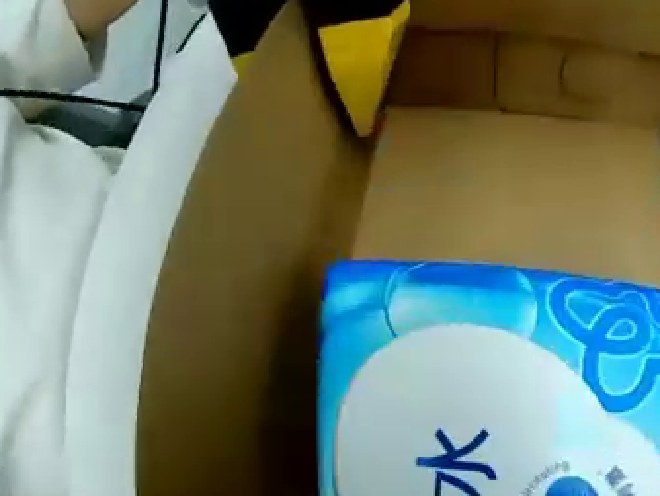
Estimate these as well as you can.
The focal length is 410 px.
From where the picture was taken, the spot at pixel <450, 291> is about 3in away.
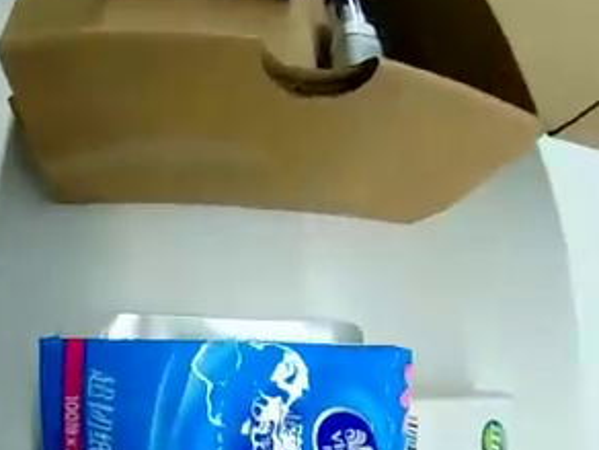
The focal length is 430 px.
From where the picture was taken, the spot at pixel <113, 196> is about 6in away.
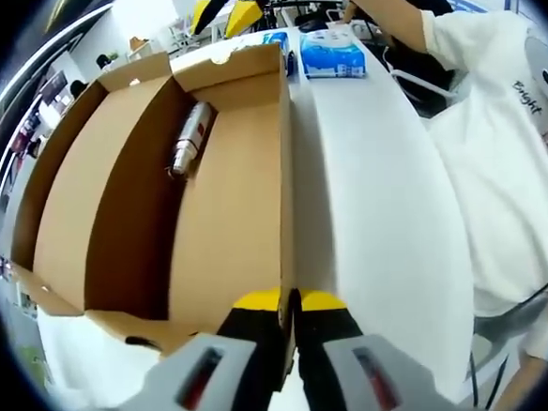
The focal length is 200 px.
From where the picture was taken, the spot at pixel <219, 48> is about 18in away.
